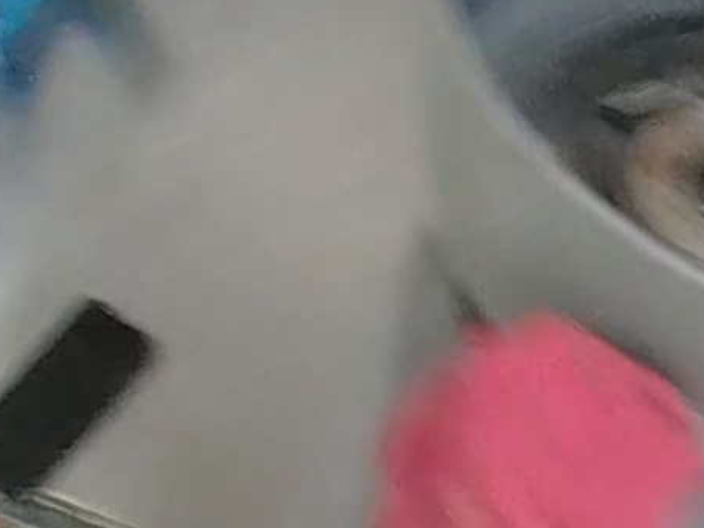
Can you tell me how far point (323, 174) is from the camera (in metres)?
0.830

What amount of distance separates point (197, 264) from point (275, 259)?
2.90 inches

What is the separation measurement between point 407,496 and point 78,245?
0.508 meters

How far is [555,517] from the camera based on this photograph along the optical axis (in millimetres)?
367

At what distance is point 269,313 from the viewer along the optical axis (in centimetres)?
83.3

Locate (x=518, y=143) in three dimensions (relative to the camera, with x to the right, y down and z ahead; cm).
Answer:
(14.3, -10.7, 77.2)

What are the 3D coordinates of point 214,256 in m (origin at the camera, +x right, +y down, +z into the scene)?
(-0.132, -0.008, 0.810)

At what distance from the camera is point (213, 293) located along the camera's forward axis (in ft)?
2.697

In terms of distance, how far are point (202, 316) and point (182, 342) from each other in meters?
0.034

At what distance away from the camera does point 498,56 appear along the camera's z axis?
29.97 inches

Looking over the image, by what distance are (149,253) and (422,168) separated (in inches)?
10.42

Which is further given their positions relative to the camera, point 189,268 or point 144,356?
point 189,268

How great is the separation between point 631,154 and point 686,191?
0.157ft

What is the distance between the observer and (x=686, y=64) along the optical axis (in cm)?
70.6

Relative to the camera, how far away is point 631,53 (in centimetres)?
73.7

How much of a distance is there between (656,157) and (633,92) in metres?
0.068

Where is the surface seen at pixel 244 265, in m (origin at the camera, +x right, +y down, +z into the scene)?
(-0.105, 0.001, 0.819)

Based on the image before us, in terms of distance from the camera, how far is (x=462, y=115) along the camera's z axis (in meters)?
0.780

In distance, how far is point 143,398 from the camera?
0.837 meters
